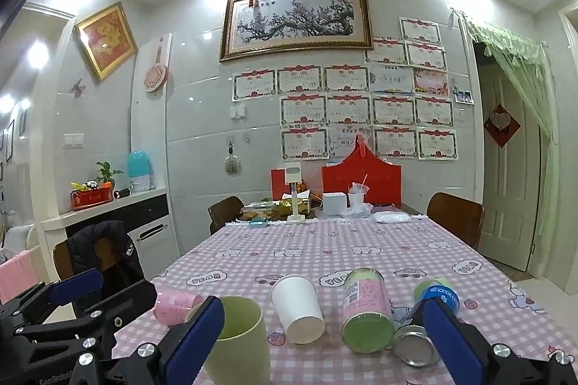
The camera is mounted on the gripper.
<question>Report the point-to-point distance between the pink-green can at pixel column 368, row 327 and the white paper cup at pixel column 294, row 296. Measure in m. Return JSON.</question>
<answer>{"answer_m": 0.111}</answer>
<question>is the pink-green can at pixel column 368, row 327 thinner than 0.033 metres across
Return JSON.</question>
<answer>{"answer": false}</answer>
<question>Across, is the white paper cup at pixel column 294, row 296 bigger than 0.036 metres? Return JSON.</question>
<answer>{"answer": true}</answer>
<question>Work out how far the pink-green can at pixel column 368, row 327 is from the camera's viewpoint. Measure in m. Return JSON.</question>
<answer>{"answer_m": 0.279}</answer>
